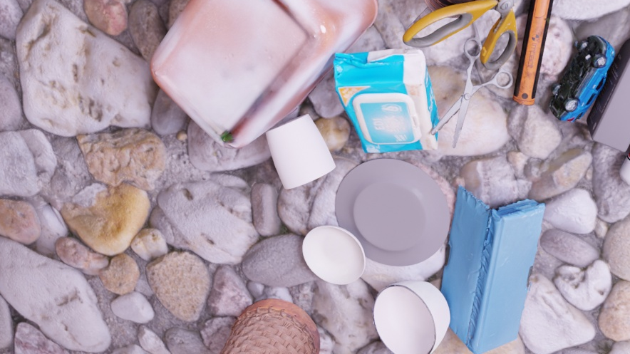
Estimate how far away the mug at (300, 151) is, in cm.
96.6
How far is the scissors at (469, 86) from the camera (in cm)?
87.6
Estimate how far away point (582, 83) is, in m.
0.836
